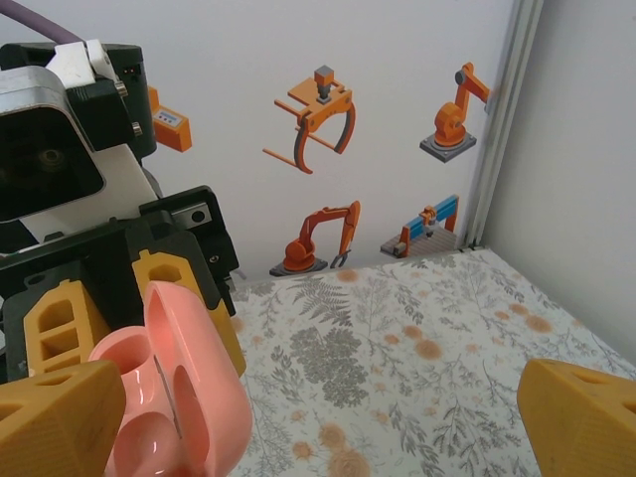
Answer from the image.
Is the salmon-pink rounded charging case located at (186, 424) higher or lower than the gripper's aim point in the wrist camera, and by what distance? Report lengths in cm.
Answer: down by 1.5
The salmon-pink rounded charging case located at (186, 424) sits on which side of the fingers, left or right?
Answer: left
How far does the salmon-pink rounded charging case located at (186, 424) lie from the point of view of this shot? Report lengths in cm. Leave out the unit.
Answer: 9.9
